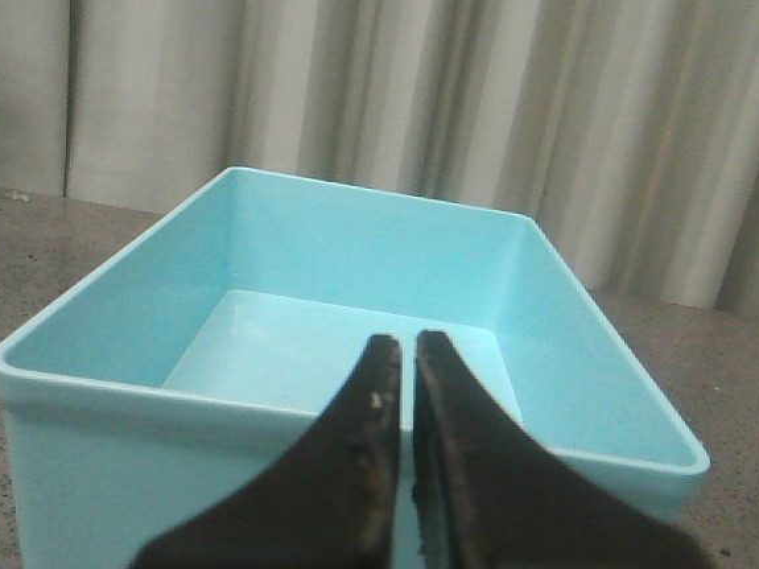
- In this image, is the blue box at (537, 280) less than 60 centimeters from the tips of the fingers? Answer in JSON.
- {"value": true}
